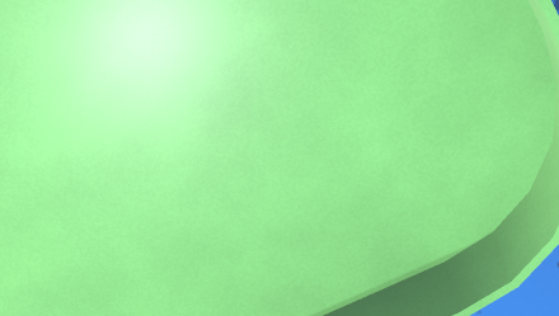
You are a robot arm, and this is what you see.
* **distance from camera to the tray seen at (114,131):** 240 millimetres
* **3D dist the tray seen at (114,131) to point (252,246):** 49 millimetres
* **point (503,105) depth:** 236 millimetres
